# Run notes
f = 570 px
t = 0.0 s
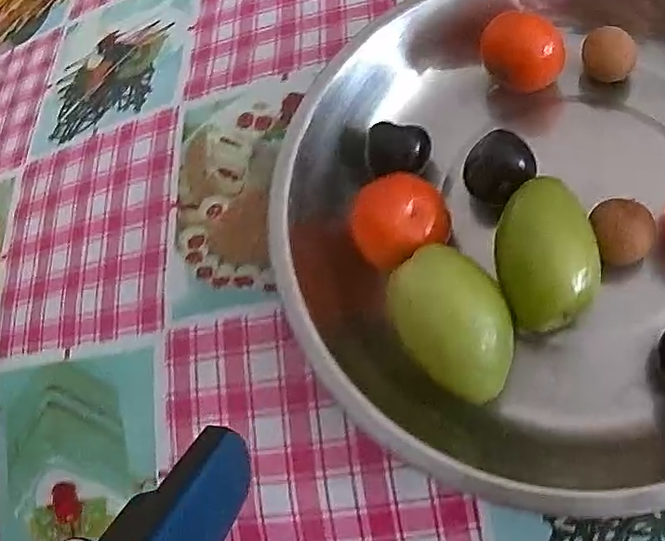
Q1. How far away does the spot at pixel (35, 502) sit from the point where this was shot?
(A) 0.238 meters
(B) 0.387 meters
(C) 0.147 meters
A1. A

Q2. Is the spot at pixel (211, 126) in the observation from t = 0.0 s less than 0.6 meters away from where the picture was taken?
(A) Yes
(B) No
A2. A

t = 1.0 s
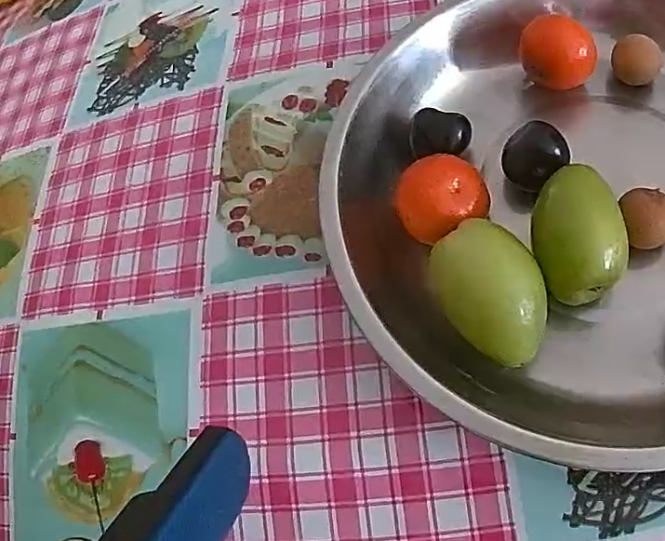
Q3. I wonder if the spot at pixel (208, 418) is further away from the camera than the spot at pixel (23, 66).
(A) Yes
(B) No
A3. B

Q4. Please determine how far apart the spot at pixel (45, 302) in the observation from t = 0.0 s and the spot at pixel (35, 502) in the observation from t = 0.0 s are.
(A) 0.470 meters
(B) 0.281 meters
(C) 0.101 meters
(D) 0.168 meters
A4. C

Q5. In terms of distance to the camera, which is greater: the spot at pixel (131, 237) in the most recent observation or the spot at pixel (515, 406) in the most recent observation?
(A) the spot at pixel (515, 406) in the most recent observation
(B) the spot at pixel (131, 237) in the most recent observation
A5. B

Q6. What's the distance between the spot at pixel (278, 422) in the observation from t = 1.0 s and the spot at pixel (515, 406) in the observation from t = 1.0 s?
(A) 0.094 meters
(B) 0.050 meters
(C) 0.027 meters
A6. A

